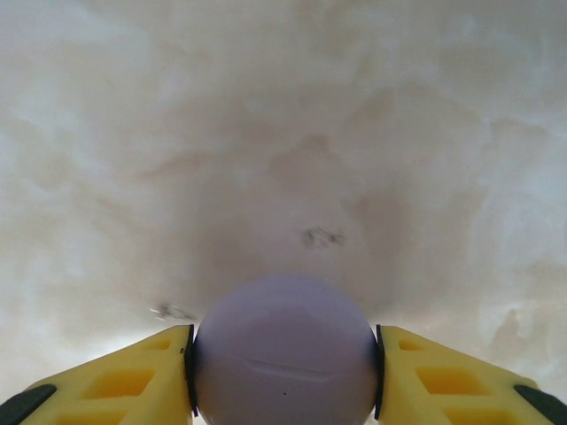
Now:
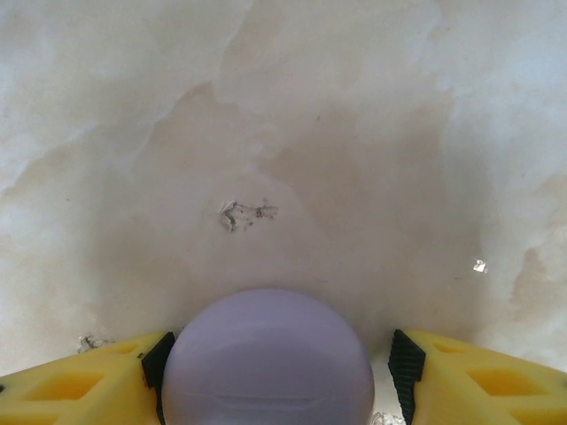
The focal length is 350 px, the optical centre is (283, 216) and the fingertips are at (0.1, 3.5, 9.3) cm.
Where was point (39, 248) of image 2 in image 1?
[153, 224]
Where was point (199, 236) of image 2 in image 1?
[283, 245]
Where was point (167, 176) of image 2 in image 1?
[273, 195]
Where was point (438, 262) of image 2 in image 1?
[448, 304]
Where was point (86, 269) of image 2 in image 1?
[185, 249]
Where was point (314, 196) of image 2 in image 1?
[376, 236]
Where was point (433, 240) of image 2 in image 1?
[449, 287]
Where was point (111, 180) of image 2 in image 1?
[228, 186]
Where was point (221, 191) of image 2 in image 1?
[309, 216]
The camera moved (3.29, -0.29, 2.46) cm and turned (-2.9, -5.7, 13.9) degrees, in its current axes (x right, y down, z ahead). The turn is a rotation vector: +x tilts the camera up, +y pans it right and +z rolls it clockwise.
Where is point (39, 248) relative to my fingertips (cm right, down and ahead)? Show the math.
Same point in image 1: (153, 224)
Lens distortion: small
With the camera's turn undone = (153, 224) rotated by (2.9, 5.7, -13.9) degrees = (195, 232)
Parallax in x = 195 - 39 = 156 px
Pixels from centre = 195 - 283 = -88 px
Depth = (focal length × move right - pixels from centre × move ahead) / parallax = (350 × 3.29 - (-88) × 2.46) / 156 = (1151.5 - (-216.48)) / 156 = 1367.98 / 156 = 8.8 cm
Right of the camera = (x - centre x) × depth / focal length = (39 - 283) × 8.8 / 350 = -6.1 cm
Down from the camera = (y - centre y) × depth / focal length = (248 - 216) × 8.8 / 350 = 0.8 cm
From the fingertips = (right, down, depth) - fingertips = (-6.1, 0.8, 8.8) - (0.1, 3.5, 9.3) = (-6.2, -2.7, -0.5) cm
Between the fingers? no
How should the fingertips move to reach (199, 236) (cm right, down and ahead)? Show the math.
Same point in image 1: (283, 245)
Lens distortion: small
With the camera's turn undone = (283, 245) rotated by (2.9, 5.7, -13.9) degrees = (322, 222)
Parallax in x = 322 - 199 = 123 px
Pixels from centre = 322 - 283 = 39 px
Depth = (focal length × move right - pixels from centre × move ahead) / parallax = (350 × 3.29 - 39 × 2.46) / 123 = (1151.5 - 95.94) / 123 = 1055.56 / 123 = 8.6 cm
Right of the camera = (x - centre x) × depth / focal length = (199 - 283) × 8.6 / 350 = -2.1 cm
Down from the camera = (y - centre y) × depth / focal length = (236 - 216) × 8.6 / 350 = 0.5 cm
From the fingertips = (right, down, depth) - fingertips = (-2.1, 0.5, 8.6) - (0.1, 3.5, 9.3) = (-2.2, -3.0, -0.7) cm
Between the fingers? no
